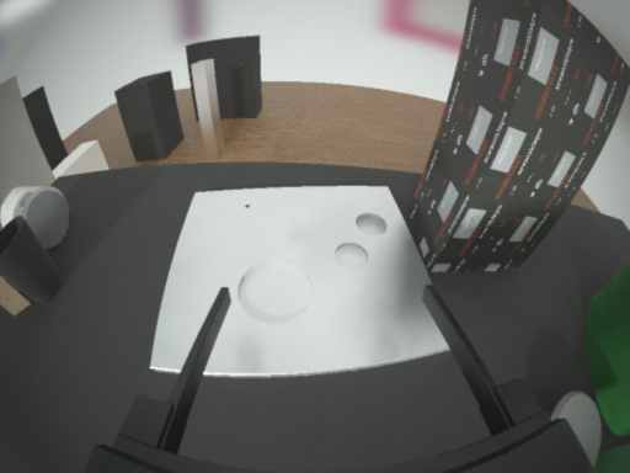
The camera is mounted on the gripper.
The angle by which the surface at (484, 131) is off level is 90°.
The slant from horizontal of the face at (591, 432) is 0°.
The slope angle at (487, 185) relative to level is 90°.
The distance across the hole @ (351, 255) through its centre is 1.1 inches.
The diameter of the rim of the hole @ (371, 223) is 1.1 inches.
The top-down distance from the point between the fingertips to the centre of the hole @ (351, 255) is 2.5 inches.
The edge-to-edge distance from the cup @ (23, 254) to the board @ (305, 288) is 5.5 inches.
